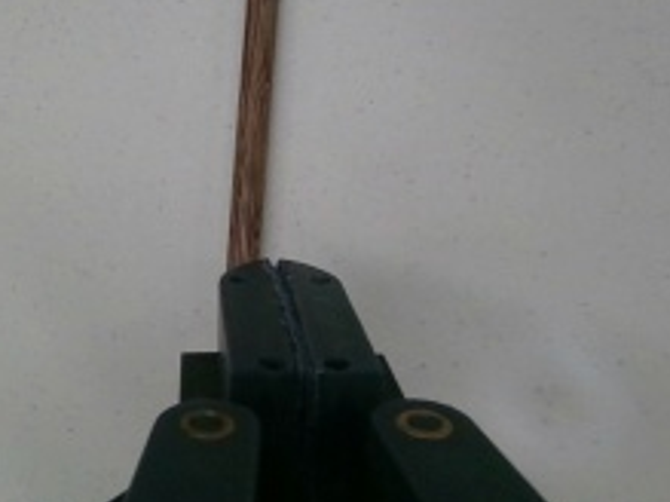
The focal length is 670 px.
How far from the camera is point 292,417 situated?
7.2 centimetres

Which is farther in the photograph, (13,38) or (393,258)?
(13,38)

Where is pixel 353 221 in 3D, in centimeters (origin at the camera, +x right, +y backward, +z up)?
(0.3, -12.3, 0.5)

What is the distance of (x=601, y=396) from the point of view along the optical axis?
11.2 cm

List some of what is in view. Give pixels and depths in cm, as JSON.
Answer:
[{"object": "stick", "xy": [255, 93], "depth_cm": 13.0}]

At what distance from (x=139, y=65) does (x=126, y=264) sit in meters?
0.043

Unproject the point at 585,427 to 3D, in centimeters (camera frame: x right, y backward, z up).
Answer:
(3.8, -11.1, -2.8)

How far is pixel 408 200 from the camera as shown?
0.403ft

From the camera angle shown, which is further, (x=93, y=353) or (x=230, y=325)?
(x=93, y=353)

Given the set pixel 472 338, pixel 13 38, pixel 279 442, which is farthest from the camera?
pixel 13 38

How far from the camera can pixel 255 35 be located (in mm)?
134

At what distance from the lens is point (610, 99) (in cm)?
12.4

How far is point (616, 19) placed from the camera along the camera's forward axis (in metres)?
0.128

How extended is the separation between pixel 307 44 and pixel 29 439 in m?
0.093

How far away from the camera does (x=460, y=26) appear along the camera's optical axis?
0.131 m

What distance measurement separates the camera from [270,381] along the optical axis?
0.072 m

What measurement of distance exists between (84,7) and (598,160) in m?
0.107
